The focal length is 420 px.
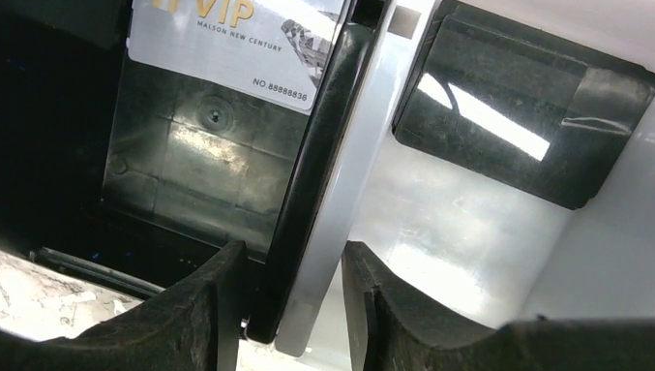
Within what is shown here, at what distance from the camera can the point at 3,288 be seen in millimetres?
237

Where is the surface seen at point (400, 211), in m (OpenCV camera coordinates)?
(0.035, 0.013, 0.203)

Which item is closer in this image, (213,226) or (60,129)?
(60,129)

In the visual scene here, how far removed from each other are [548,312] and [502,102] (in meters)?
0.096

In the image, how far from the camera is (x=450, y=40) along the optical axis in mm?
175

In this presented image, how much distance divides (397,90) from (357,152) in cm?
1.9

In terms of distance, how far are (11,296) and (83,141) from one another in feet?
0.420

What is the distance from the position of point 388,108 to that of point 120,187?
156mm

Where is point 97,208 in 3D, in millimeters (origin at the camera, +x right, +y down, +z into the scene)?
(-116, 12, 206)

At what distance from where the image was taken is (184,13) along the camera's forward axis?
18.5 centimetres

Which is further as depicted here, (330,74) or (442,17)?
(442,17)

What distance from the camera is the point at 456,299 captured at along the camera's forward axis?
212mm

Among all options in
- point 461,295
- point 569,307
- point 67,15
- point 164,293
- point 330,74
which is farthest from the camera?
point 461,295

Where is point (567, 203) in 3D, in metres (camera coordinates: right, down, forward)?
(0.106, 0.008, 0.186)

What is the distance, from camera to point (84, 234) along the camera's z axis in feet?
0.608

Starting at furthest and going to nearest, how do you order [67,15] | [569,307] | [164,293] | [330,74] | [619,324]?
[569,307] → [67,15] → [330,74] → [164,293] → [619,324]

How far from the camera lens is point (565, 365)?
0.032m

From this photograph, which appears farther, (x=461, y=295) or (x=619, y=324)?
(x=461, y=295)

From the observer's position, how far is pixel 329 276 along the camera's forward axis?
0.127 metres

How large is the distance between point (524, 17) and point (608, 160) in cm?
6.9

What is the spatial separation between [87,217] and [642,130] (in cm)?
24.7

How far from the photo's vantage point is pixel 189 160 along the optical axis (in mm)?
204

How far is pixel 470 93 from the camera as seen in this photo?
181 millimetres
